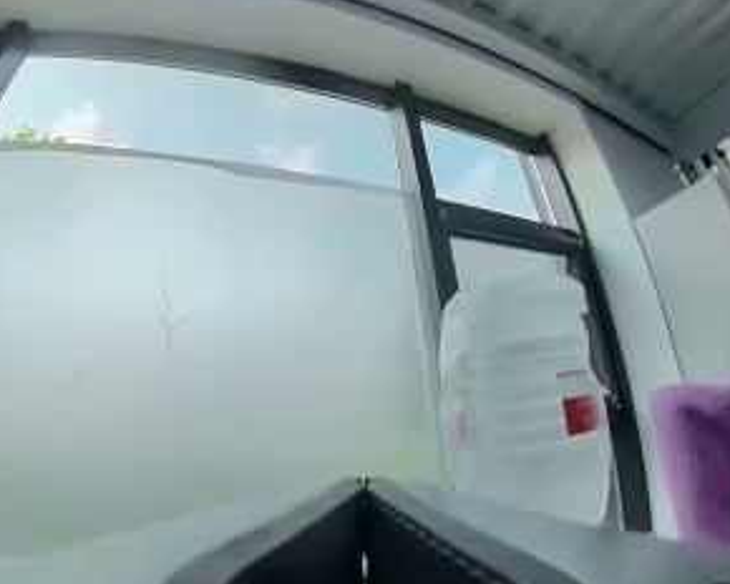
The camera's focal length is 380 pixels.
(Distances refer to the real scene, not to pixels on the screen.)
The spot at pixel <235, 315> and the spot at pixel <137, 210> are 46.3 cm apart.
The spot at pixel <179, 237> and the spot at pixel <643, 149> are 256.7 cm apart.
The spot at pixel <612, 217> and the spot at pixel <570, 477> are 148.4 cm apart.
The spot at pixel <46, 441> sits 73.8 cm from the camera.
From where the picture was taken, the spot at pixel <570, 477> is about 47.6 cm away.
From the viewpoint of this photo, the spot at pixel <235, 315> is 104.6 cm away.
